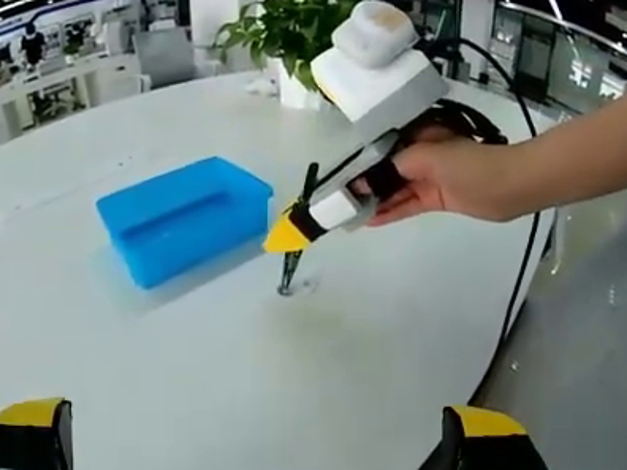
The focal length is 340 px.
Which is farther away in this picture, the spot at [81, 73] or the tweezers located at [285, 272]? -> I'd go with the spot at [81, 73].
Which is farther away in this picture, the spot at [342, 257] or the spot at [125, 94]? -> I'd go with the spot at [125, 94].
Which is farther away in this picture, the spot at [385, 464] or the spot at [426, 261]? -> I'd go with the spot at [426, 261].
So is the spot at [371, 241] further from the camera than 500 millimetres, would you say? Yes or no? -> No.
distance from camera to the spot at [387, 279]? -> The camera is 330 millimetres from the spot at [387, 279].
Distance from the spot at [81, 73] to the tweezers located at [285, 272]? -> Around 2669 millimetres.
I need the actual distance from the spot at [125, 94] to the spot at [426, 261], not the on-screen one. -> Estimated: 2550 millimetres.
